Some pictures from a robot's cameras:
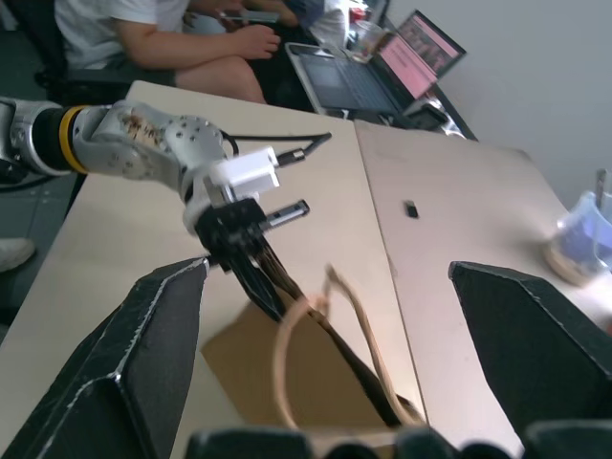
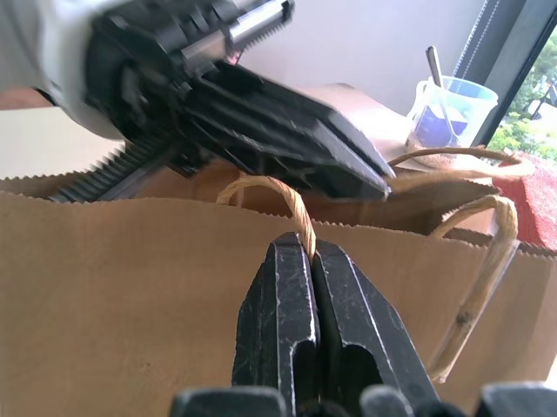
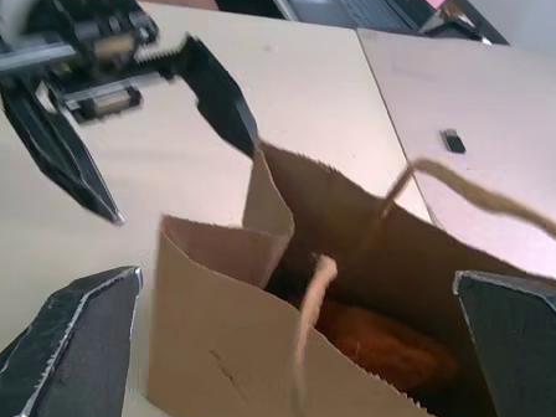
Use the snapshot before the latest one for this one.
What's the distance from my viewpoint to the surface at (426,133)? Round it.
approx. 49 centimeters
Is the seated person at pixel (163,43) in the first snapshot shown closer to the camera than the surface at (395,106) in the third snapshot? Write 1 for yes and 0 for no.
0
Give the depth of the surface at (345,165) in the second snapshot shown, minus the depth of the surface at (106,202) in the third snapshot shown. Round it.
-9 centimeters
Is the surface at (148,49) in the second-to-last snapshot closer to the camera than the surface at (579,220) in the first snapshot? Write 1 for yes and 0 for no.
1
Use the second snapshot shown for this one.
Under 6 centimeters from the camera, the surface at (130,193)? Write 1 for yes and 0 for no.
0
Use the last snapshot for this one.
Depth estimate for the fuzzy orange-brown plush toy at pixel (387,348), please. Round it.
approx. 22 centimeters
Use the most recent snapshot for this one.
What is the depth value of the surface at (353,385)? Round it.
approx. 16 centimeters
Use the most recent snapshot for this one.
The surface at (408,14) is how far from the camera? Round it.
approx. 103 centimeters
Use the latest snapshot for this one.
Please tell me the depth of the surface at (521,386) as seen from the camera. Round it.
approx. 8 centimeters
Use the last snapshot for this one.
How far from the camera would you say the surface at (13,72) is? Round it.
approx. 20 centimeters
